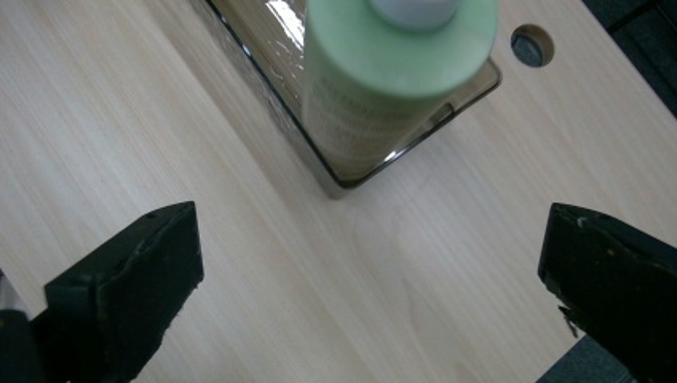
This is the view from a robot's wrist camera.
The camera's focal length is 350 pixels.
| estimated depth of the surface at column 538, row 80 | 14.0 in |
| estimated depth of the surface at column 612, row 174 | 13.7 in |
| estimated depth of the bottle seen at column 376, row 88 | 5.2 in |
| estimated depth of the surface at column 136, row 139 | 11.7 in |
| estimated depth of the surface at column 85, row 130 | 11.6 in |
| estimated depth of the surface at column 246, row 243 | 11.7 in |
